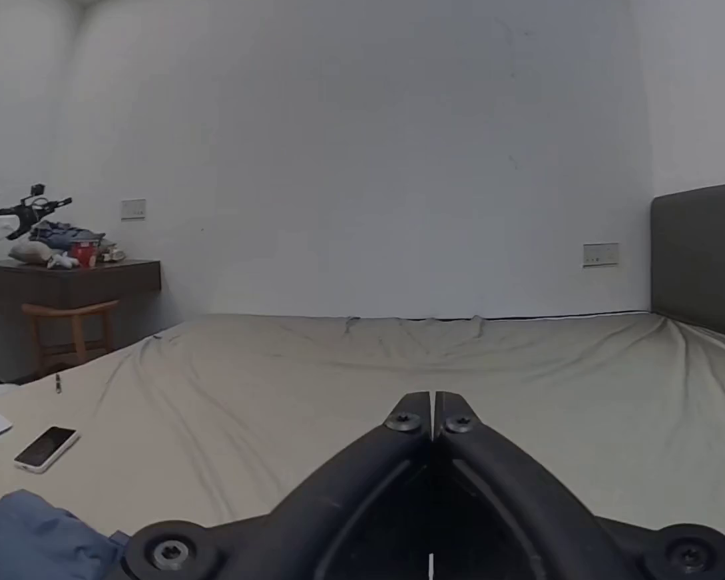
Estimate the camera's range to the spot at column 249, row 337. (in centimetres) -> Maybe 129.2 cm.
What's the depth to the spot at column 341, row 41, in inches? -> About 55.6 in.
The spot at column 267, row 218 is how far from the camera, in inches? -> I'd say 61.7 in.
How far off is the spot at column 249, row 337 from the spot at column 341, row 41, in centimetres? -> Estimated: 126.5 cm.
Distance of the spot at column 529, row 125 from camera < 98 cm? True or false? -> False.
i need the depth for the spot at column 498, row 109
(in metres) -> It's roughly 1.343 m from the lens.
